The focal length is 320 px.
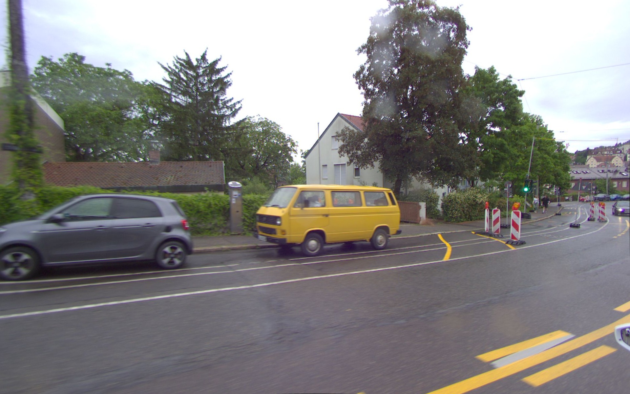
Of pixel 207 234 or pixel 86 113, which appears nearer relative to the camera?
pixel 207 234

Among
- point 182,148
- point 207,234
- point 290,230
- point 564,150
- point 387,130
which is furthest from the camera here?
point 564,150

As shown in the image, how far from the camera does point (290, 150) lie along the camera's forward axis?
5634 centimetres

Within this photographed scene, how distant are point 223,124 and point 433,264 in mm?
31700

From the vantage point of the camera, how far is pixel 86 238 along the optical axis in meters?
6.14

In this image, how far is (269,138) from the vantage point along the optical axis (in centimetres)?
5918

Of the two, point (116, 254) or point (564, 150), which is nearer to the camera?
point (116, 254)

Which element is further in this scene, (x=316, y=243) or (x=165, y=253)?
(x=316, y=243)

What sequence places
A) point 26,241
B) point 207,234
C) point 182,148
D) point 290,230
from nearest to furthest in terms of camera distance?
1. point 26,241
2. point 290,230
3. point 207,234
4. point 182,148

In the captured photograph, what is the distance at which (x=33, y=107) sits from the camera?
8.75 m

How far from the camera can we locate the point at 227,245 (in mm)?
9333

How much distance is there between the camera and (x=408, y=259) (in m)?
7.99

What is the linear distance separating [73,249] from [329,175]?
27576 millimetres

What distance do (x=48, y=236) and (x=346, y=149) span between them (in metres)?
21.6

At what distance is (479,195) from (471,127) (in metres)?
6.07

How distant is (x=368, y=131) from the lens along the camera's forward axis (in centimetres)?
2116

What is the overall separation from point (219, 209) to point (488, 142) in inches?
939

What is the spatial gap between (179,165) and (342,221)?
59.3 ft

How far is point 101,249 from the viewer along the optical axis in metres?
6.28

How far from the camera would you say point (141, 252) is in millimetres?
6650

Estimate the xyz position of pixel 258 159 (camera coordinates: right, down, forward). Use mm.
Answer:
(-9415, -6079, 51229)

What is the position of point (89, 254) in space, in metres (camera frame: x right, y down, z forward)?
(-4.35, 1.01, 6.17)

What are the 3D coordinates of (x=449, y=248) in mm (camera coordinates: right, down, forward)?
(4069, 1449, 9974)
